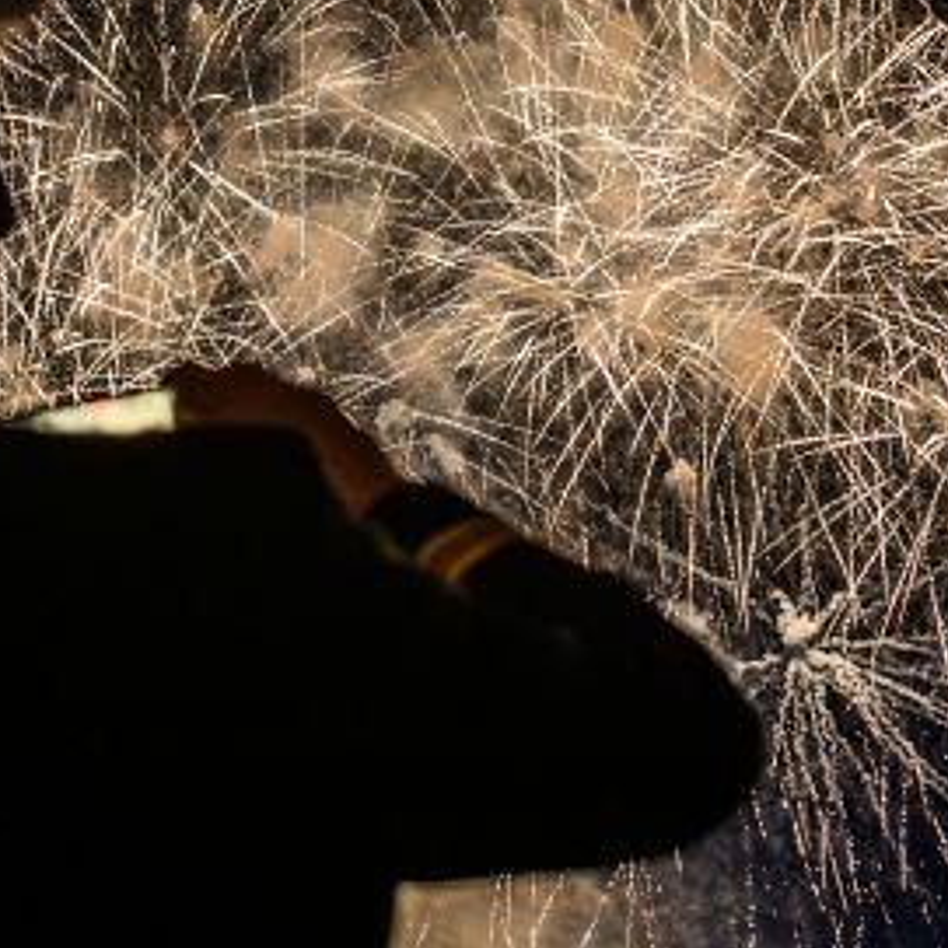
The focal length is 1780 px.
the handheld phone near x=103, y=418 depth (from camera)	952 mm
